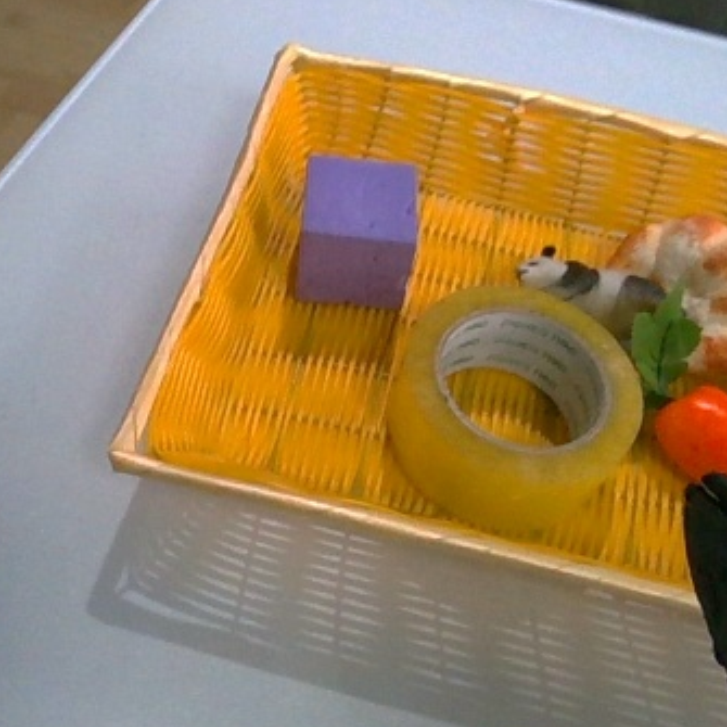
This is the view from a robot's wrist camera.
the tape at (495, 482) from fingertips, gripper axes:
97 millimetres to the right; 178 millimetres down; 208 millimetres forward.
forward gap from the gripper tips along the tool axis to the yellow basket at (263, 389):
293 millimetres.
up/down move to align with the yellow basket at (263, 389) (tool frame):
189 millimetres down.
